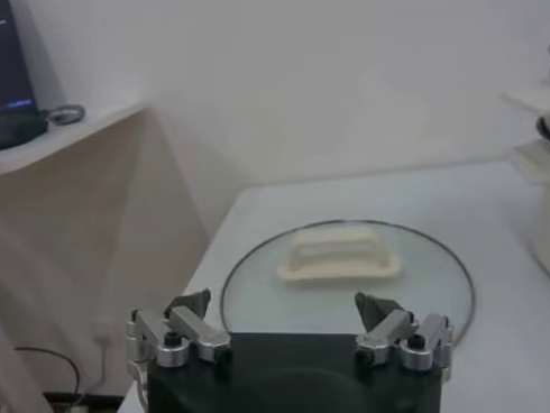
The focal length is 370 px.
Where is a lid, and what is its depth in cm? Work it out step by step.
Location: (269, 304)
Opposite edges: (231, 273), (471, 282)
Size in the image = sqrt((471 - 231)**2 + (282 - 273)**2) = 240 px
Actual size ~ 28.6 cm
Depth = focal length * actual size / size in the image = 370 * 28.6 / 240 = 44.1 cm
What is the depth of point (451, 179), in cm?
61.2
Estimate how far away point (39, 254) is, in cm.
99.5
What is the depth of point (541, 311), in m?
0.35
